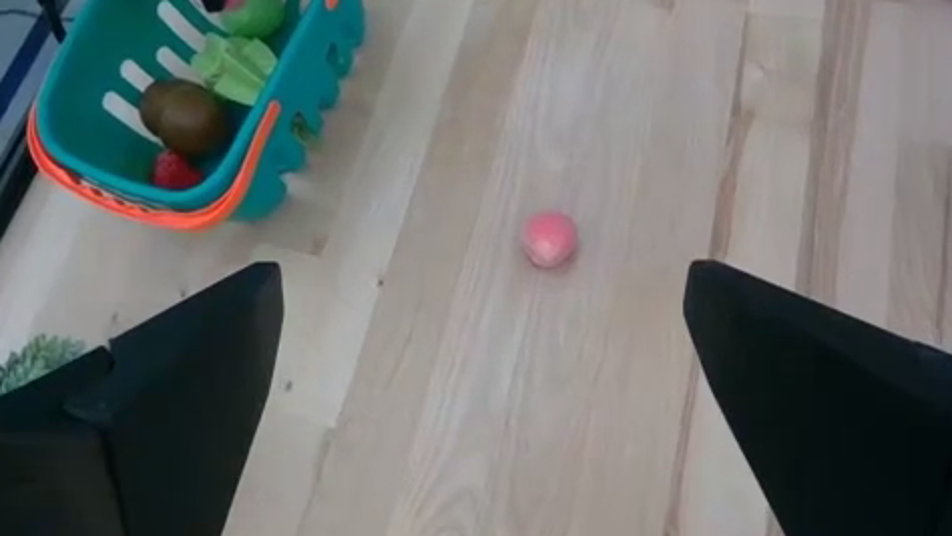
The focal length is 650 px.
Query: On the horizontal interval spanning the centers of the green ball at (254,19) and the small red ball at (549,227), which end, left or right, is the green ball at (254,19) at?
1) right
2) left
Result: 2
Query: If you cut the photo vertically between the small red ball at (549,227) and the green ball at (254,19), would the green ball at (254,19) be on the right-hand piece?
1) no
2) yes
Result: 1
